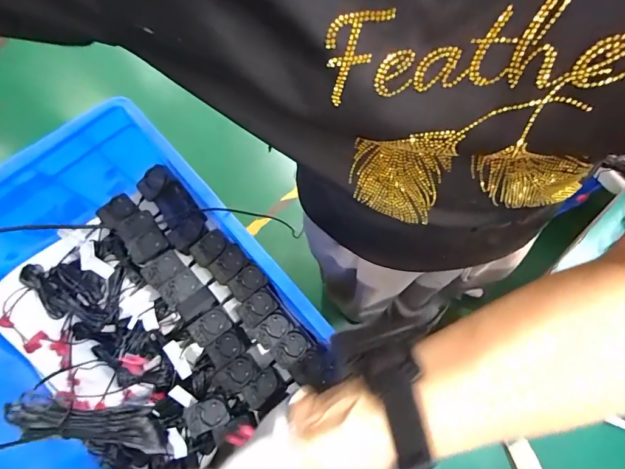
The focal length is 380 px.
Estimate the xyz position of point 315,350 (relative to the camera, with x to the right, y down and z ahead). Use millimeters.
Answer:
(6, 176, 577)

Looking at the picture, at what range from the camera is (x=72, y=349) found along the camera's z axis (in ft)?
2.12

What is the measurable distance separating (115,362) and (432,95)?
615 millimetres

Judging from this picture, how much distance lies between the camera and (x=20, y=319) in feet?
2.10

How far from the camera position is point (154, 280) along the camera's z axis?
2.001 ft

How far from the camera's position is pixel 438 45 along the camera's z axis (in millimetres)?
176

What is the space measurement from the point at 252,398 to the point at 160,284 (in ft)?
0.73

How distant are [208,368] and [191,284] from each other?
131 millimetres

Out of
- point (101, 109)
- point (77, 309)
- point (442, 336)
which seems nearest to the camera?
point (442, 336)

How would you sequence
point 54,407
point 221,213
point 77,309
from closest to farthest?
point 54,407
point 221,213
point 77,309

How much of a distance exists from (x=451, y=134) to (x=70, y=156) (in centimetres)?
55.9

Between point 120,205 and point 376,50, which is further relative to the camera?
point 120,205

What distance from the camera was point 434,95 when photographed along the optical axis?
0.618 feet

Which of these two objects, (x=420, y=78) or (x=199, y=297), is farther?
(x=199, y=297)

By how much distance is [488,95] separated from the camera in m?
0.18

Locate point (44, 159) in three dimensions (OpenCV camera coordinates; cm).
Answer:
(-35.9, -10.1, 54.9)

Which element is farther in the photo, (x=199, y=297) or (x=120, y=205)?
(x=120, y=205)

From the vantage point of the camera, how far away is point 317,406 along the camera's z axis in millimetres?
222

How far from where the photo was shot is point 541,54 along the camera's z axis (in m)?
0.16

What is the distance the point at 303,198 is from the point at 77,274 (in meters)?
0.42

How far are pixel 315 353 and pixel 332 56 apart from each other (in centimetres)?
48.2

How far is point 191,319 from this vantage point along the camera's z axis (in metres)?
0.59

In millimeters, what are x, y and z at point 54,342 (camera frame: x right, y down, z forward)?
(-404, 172, 631)
